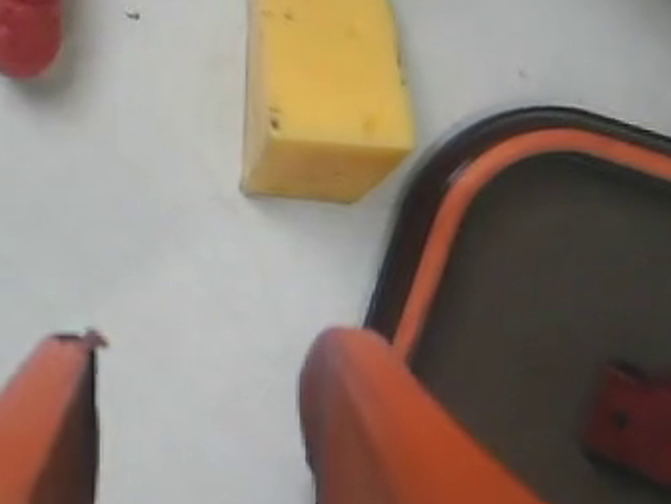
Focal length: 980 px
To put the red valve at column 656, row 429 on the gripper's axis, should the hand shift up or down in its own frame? down
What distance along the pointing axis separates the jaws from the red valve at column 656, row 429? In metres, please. approximately 0.126 metres
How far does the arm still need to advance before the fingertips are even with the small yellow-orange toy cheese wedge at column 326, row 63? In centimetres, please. approximately 12.4 centimetres
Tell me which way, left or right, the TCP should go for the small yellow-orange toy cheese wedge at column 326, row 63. right
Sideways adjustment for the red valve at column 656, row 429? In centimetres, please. right by 12.3 centimetres
